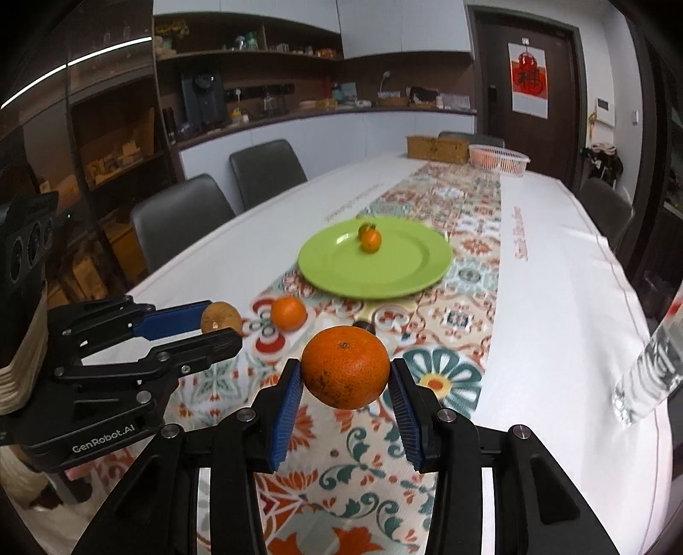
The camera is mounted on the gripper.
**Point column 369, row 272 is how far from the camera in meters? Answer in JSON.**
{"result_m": 0.347}

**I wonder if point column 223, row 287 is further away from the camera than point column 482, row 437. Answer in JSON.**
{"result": true}

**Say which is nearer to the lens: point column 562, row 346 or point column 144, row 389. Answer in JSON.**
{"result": "point column 144, row 389"}

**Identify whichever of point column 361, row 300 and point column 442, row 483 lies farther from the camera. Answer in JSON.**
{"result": "point column 361, row 300"}

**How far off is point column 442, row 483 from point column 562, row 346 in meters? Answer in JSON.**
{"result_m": 0.273}

